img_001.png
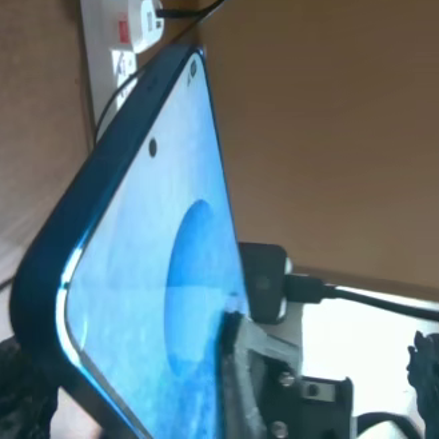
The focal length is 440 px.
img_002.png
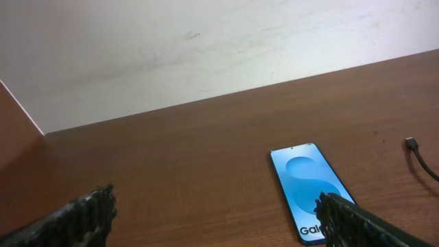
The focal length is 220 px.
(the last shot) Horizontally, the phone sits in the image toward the right.
